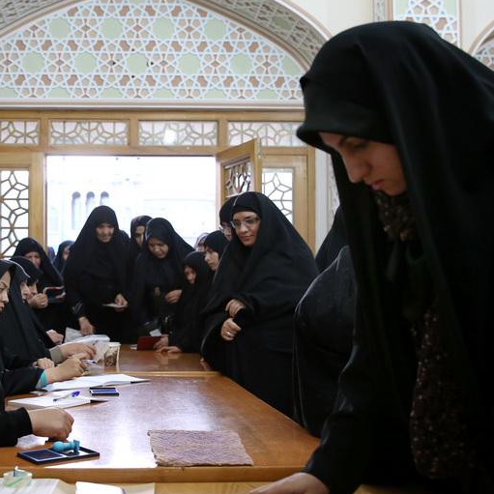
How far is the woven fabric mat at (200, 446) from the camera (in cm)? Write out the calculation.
Edges: (150, 448), (245, 448)
Real size ≈ 21.9 cm
Apparent size = 245 - 150 = 95 px
Focal length ≈ 740 px
Distance = focal length * real size / apparent size = 740 * 21.9 / 95 = 170.6 cm
